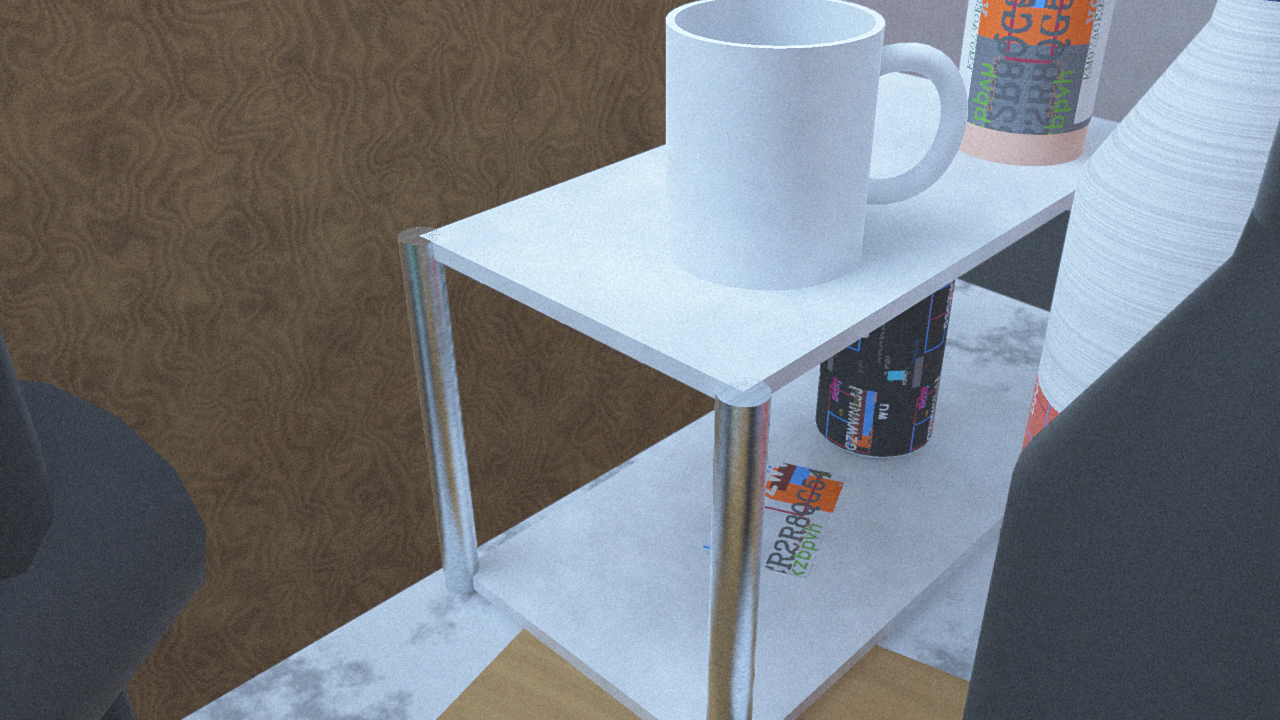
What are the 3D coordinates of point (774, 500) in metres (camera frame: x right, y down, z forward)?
(0.071, 0.074, 0.577)

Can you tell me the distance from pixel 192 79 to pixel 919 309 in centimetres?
39.5

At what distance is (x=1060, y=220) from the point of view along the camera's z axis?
310.8cm

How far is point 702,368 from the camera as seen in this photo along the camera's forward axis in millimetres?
352

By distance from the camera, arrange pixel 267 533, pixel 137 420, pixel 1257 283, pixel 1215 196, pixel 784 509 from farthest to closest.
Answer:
pixel 267 533
pixel 137 420
pixel 784 509
pixel 1215 196
pixel 1257 283

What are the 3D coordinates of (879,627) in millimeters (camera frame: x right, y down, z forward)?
(109, 122, 498)

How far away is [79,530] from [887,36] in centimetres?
342.8

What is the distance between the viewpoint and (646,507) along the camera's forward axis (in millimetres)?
574

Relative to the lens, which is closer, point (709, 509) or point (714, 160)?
point (714, 160)

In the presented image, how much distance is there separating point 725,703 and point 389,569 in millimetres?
459

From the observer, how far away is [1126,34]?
2.870m

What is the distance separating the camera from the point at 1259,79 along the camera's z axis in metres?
0.314

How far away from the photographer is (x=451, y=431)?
0.484m

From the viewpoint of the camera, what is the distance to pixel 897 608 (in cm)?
50.8

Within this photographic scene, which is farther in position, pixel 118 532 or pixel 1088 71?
pixel 1088 71

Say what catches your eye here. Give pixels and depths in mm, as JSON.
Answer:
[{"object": "mug", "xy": [785, 137], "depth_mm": 369}]

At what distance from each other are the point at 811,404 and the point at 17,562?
1.601 ft

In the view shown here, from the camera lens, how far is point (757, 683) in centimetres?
47.0
